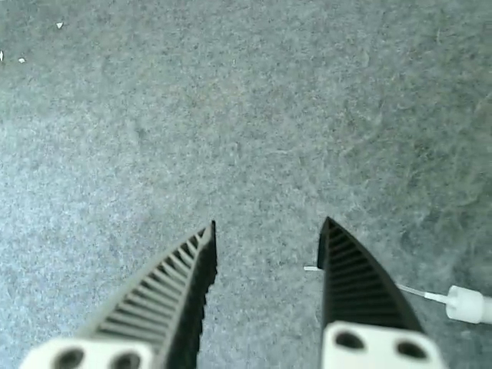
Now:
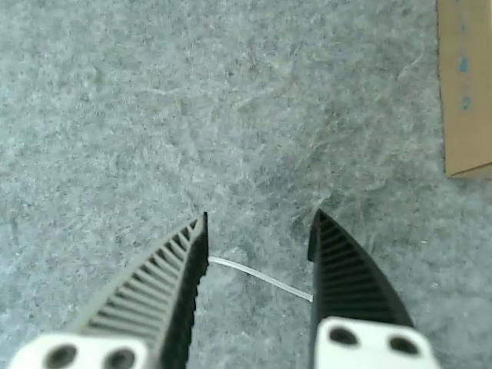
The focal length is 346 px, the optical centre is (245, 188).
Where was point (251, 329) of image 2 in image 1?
hidden
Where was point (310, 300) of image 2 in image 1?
[425, 298]
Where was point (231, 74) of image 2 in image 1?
[333, 129]
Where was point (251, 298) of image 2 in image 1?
hidden
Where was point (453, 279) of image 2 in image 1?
out of view
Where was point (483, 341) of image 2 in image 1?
out of view
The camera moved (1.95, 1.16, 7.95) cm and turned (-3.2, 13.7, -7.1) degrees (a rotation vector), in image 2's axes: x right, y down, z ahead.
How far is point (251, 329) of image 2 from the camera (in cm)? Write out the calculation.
In image 1: hidden, so can't triangulate
Depth by eye ≈ 20.0 cm
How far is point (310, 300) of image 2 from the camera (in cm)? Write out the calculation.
In image 1: (425, 298)
Lens distortion: small
With the camera's turn undone = (425, 298) rotated by (3.2, -13.7, 7.1) degrees = (316, 283)
Parallax in y = 283 - 300 = -17 px
Pixels from centre = 283 - 188 = 95 px
Depth = (focal length × move down - pixels from centre × move ahead) / parallax = (346 × 1.16 - 95 × 7.95) / (-17) = (401.36 - 755.25) / (-17) = -353.89 / (-17) = 20.8 cm
